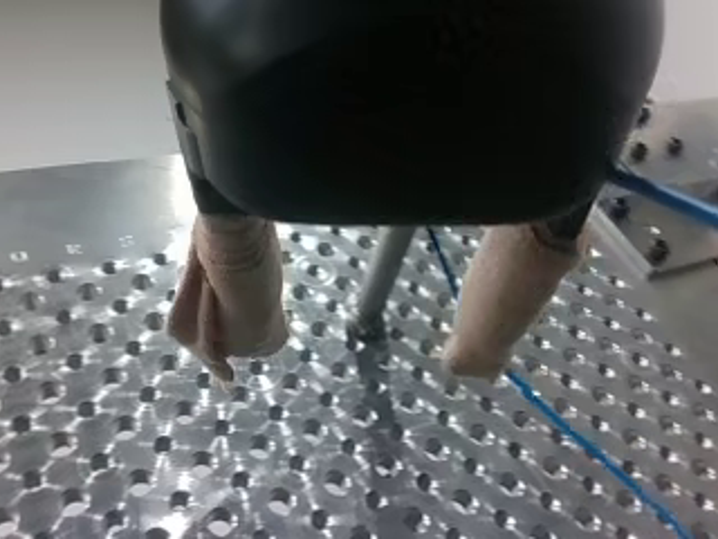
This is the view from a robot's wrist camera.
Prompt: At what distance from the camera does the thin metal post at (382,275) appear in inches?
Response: 9.8

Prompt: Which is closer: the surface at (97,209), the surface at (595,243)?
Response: surface at (97,209)

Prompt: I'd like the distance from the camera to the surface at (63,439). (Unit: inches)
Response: 8.5

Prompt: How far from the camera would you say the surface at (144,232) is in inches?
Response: 11.1

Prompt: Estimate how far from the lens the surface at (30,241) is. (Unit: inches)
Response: 10.4

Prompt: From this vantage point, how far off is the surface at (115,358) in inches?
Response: 9.4

